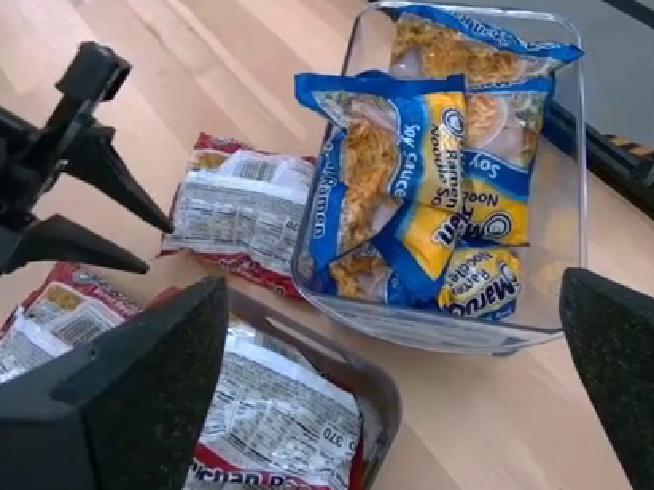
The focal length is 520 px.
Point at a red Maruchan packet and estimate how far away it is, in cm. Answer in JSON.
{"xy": [242, 191], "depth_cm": 37.8}
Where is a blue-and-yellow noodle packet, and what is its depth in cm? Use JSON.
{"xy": [479, 291], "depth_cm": 31.3}
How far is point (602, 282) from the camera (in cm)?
9.8
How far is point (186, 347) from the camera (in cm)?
8.5
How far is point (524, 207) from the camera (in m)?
0.335
